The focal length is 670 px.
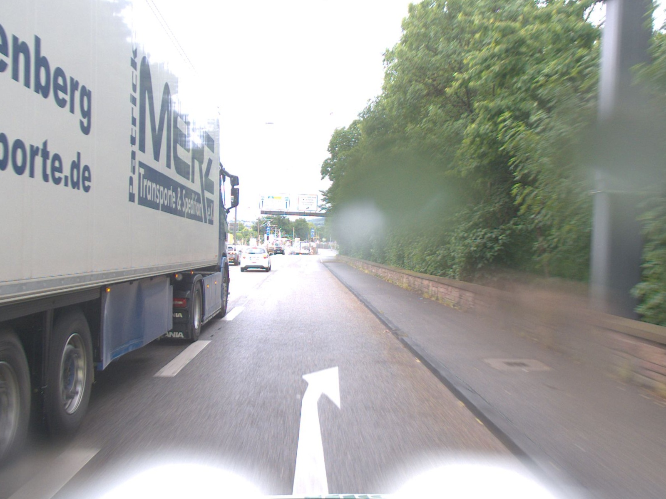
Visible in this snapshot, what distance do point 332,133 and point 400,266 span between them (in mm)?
35750

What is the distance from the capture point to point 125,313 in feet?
21.0

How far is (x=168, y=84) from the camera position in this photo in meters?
7.80

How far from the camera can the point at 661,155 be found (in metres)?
9.70

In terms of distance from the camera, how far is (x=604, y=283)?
10152 millimetres

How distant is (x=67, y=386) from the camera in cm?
486

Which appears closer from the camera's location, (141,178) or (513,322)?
(141,178)

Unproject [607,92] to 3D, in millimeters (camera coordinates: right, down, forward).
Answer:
(4485, -2441, 11049)

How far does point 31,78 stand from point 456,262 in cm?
1575

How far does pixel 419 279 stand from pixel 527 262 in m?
5.27

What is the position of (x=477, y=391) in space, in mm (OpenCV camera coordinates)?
(1472, 1379, 6882)

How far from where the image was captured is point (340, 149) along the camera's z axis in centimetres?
6156

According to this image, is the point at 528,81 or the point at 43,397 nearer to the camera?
the point at 43,397

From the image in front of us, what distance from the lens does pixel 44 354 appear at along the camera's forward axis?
14.8 ft

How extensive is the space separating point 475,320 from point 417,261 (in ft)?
38.9

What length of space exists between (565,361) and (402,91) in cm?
1432

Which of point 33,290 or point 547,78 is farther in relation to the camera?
point 547,78

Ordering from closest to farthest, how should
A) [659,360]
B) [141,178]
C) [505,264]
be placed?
1. [141,178]
2. [659,360]
3. [505,264]

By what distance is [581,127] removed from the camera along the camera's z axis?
13221mm

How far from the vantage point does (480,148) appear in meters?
16.3

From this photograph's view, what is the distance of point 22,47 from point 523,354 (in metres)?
7.47

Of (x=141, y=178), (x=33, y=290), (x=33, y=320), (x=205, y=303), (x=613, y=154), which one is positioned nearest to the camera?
(x=33, y=290)

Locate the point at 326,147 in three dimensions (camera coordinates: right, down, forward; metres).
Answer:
(-0.56, -9.19, 63.31)
